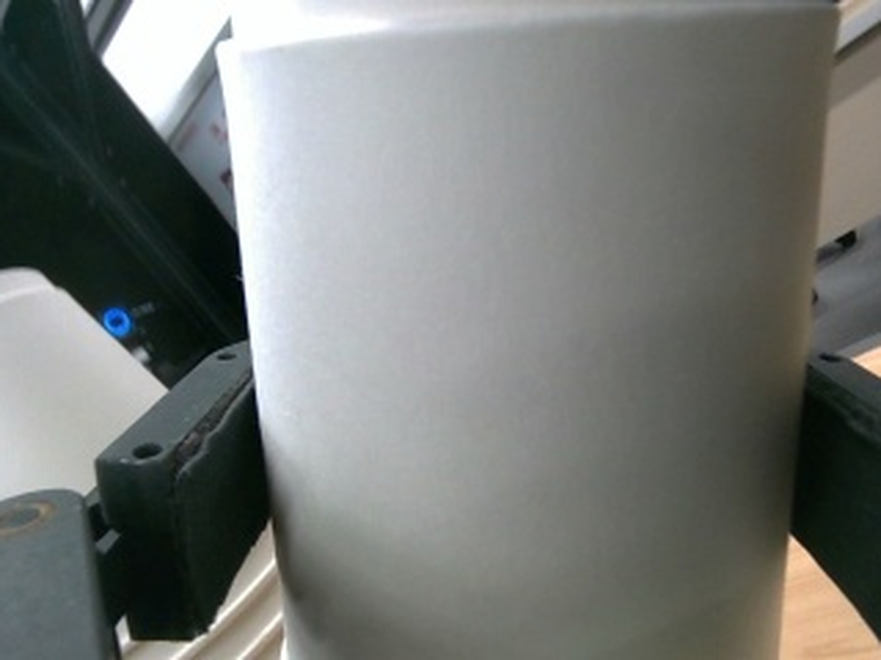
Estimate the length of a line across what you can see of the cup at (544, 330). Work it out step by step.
Real size ≈ 6.4 cm
Opposite edges: (251, 330), (808, 330)
Size in pixels = 808 - 251 = 557 px
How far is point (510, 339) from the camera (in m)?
0.05
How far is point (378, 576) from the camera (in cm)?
6.5
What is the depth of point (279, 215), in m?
0.06
